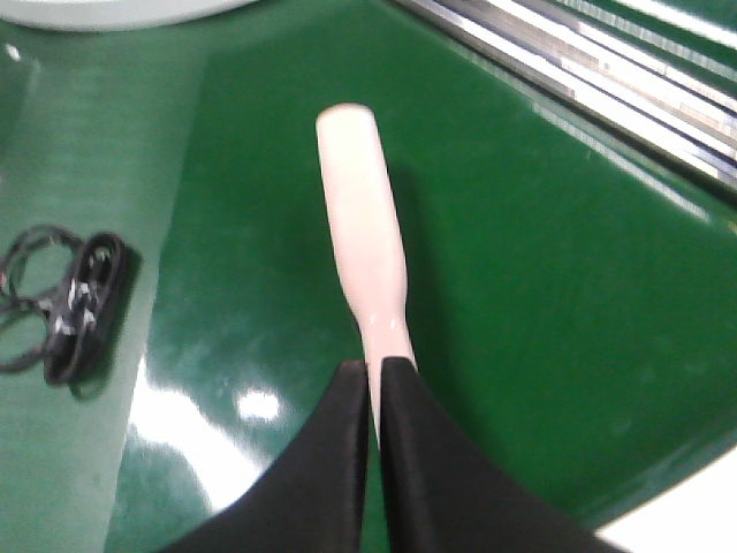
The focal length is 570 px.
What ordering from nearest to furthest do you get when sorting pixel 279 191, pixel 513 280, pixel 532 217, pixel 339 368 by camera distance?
pixel 339 368, pixel 513 280, pixel 532 217, pixel 279 191

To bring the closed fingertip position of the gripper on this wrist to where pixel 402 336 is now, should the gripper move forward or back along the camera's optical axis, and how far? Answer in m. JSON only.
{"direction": "forward", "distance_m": 0.160}

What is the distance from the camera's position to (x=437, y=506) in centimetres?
7.1

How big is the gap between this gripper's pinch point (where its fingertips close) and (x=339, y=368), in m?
0.01

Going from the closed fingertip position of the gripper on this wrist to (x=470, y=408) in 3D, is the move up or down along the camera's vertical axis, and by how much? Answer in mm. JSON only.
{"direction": "down", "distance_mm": 53}

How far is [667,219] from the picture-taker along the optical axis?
0.36 meters

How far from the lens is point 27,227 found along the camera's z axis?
0.42m

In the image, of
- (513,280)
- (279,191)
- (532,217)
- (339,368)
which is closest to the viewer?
(339,368)

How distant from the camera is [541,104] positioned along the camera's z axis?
42.5 cm

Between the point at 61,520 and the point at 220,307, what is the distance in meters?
0.14

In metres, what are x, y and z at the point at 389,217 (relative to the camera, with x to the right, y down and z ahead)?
(0.011, -0.022, 0.318)

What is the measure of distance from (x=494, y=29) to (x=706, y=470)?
35.7 cm

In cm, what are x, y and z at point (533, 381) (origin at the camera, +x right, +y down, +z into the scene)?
(9.1, 7.0, 31.7)

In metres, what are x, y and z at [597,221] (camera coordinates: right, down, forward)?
(0.146, -0.022, 0.367)

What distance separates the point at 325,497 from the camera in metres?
0.07

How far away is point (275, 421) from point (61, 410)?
0.13 meters

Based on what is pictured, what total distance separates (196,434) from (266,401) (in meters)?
0.04

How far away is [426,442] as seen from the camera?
0.291 feet

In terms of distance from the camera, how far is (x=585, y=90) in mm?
427

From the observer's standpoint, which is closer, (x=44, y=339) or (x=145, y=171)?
(x=44, y=339)

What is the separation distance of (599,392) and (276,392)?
18.0 cm

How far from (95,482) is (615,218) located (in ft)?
1.14

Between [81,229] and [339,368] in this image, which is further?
[81,229]

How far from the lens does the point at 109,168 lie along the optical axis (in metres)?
0.44

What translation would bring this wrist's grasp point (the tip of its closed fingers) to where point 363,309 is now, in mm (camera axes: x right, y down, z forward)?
(-3, -3, 170)

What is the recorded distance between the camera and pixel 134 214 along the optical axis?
0.42 meters
